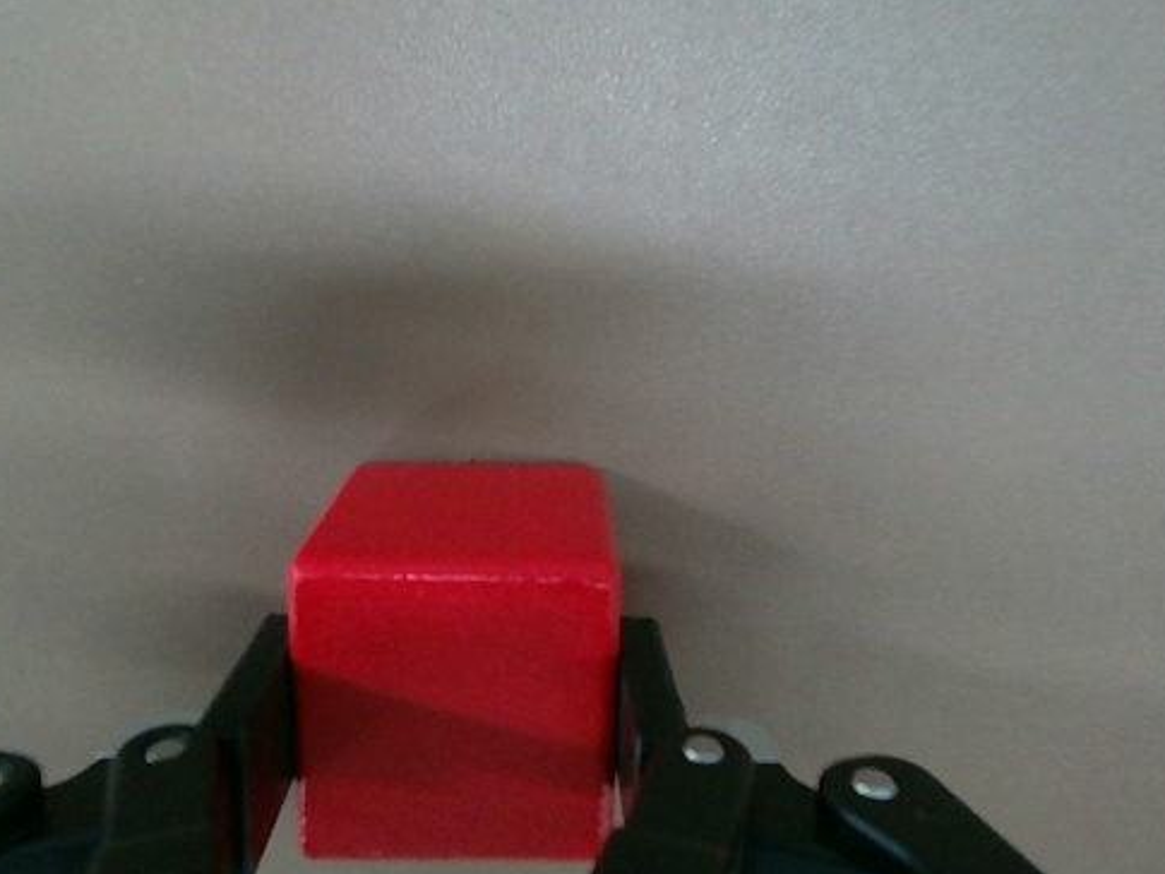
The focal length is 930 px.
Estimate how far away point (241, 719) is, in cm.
12.4
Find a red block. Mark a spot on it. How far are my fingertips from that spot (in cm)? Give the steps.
Where the fingertips would meet: pixel (458, 667), depth ≈ 16.4 cm
Red block: pixel (452, 587), depth ≈ 13.4 cm
Ahead = object depth − fingertip depth = 13.4 − 16.4 = -3.0 cm
Right of the fingertips ≈ 0.1 cm
Down from the fingertips ≈ -2.3 cm
Distance = √(ahead² + right² + down²) = √((-3.0)² + 0.1² + (-2.3)²) = 3.8 cm
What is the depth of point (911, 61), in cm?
15.9
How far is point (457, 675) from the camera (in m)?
0.137
